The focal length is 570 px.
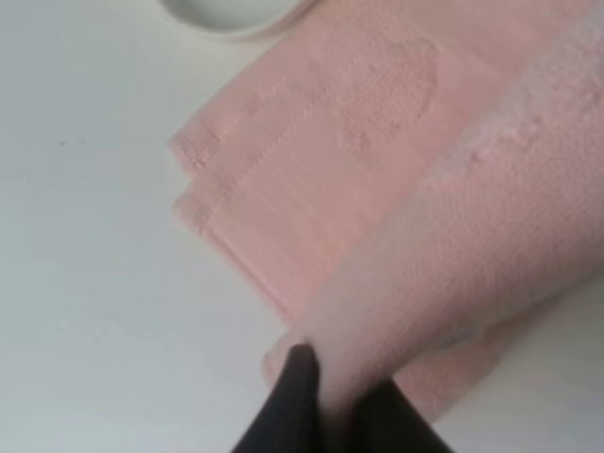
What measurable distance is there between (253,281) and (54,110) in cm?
9.6

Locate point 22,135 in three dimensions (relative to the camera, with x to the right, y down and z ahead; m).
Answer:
(-0.102, -0.034, 0.206)

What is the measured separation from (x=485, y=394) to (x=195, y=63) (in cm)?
14.0

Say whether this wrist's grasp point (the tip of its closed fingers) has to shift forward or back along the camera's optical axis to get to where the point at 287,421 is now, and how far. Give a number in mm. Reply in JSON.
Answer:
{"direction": "back", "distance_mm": 35}

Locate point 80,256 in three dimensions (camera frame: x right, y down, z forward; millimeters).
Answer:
(-77, 9, 196)

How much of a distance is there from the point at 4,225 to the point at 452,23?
0.542 ft

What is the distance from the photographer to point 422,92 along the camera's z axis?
17.6 cm

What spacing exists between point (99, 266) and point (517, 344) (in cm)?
13.4

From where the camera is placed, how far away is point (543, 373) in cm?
16.1

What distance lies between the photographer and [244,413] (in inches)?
6.98

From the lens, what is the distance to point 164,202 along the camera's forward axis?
0.19 metres

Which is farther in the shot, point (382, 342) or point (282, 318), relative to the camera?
point (282, 318)

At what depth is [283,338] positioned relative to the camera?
6.88 inches

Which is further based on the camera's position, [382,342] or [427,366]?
[427,366]

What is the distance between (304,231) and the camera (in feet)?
0.58

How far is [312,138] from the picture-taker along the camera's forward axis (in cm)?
18.2

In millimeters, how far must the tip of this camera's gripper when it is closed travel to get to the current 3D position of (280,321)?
57

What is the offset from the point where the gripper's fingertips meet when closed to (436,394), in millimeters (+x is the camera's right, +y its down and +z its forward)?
(33, 17, 39)

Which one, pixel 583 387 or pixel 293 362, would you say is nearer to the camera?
pixel 293 362

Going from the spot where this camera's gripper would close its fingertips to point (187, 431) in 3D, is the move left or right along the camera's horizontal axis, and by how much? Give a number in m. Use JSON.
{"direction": "left", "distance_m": 0.041}

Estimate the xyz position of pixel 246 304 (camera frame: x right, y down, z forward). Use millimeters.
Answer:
(-19, 24, 181)

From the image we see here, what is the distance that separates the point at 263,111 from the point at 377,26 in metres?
0.04

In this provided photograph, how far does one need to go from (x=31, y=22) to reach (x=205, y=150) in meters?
0.09

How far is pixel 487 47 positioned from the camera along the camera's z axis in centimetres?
17.4

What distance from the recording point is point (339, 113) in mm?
181
